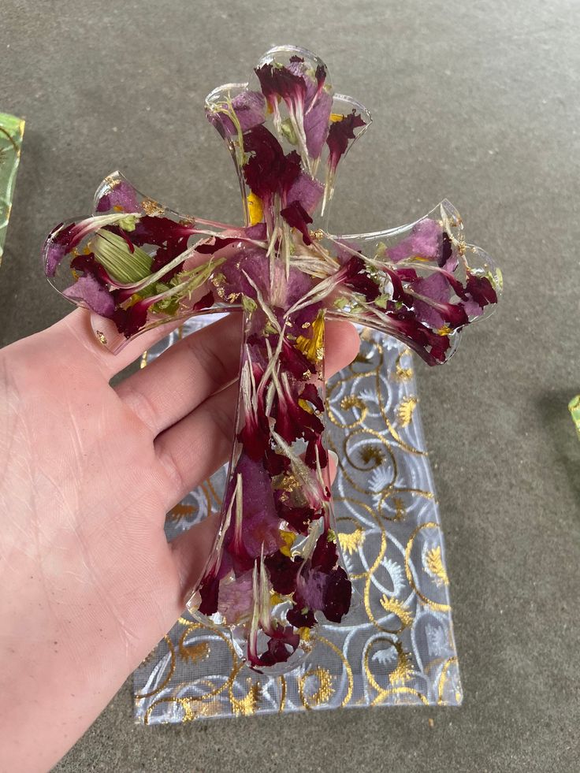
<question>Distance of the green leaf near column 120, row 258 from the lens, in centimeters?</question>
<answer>I'd estimate 22.1 cm.</answer>
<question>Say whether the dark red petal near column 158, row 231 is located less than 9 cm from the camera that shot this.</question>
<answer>no</answer>
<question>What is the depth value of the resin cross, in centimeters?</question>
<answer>That's 22.7 cm.</answer>
